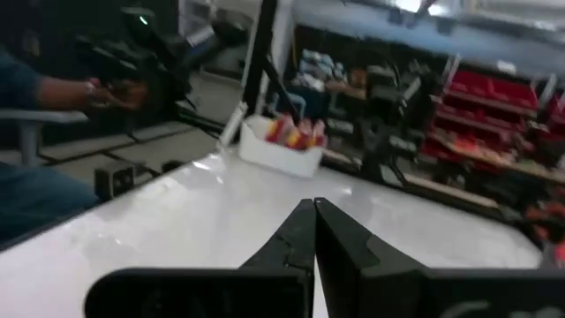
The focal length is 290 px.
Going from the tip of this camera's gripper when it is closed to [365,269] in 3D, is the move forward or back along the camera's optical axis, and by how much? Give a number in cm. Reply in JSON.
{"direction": "back", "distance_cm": 5.2}

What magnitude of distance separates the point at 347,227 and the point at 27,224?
0.773 meters

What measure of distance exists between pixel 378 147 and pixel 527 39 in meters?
4.843

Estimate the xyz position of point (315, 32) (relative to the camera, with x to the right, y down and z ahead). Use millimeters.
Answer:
(466, -1907, 4233)

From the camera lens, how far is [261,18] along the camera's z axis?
68.9 centimetres

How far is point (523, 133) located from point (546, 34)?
1.380 metres

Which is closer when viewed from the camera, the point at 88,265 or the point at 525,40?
the point at 88,265

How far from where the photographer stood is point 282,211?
1.558 ft

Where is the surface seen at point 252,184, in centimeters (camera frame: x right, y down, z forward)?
(-6.0, 4.5, 54.6)

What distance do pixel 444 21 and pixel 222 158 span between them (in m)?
4.645

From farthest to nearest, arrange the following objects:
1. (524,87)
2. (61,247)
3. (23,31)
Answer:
(524,87) → (23,31) → (61,247)

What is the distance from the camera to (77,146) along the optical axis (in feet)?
7.562

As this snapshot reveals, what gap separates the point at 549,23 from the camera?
3652 millimetres

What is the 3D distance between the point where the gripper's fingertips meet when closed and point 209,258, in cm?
26.2

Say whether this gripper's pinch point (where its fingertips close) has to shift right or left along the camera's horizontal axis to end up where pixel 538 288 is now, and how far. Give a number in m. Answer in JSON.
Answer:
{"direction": "right", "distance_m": 0.021}

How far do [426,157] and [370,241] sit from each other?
11.705ft

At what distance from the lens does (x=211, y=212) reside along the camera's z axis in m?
0.420

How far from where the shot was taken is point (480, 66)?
3805mm

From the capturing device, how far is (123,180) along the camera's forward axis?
0.398 meters

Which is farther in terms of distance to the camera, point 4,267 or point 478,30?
point 478,30

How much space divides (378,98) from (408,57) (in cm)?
413.0

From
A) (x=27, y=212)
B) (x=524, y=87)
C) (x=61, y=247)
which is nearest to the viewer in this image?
(x=61, y=247)

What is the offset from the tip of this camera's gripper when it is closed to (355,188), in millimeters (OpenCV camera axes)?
(154, 47, 551)

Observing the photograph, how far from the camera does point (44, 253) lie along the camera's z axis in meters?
0.280

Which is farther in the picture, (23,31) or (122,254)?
(23,31)

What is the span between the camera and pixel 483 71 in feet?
12.416

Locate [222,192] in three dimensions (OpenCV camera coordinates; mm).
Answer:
(-106, 54, 485)
